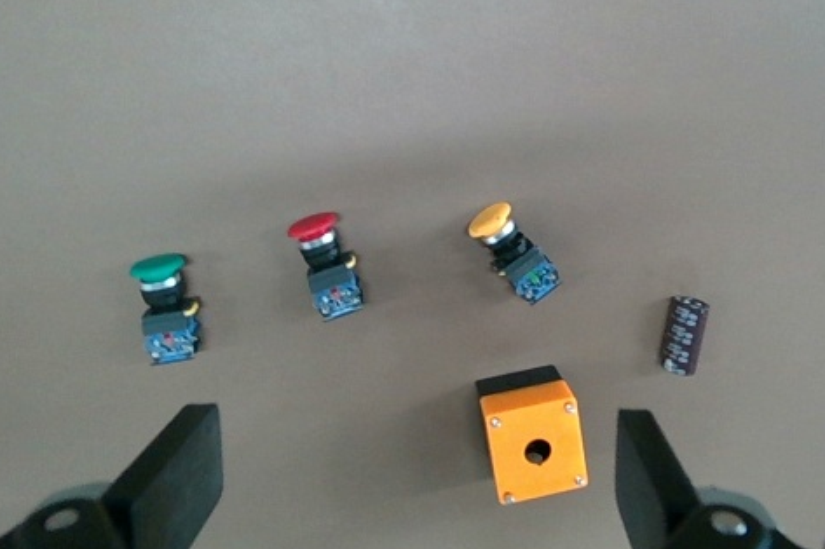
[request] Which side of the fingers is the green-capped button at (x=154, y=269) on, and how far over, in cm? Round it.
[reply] To line the gripper up with the green-capped button at (x=154, y=269), it needs to move 22 cm left.
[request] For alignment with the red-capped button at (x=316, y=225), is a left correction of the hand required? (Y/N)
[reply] Y
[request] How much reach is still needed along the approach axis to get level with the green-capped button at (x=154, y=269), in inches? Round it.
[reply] Along the tool axis, the green-capped button at (x=154, y=269) sits beyond the tool tip by 13 in.
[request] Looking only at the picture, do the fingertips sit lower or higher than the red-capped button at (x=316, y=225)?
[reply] The fingertips are lower in the picture.
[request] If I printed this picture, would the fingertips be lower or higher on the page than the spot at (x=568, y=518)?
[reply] The fingertips are higher in the picture.
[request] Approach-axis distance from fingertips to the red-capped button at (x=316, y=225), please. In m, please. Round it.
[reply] In the pointing direction, the distance still to close between the jaws and the red-capped button at (x=316, y=225) is 0.35 m.
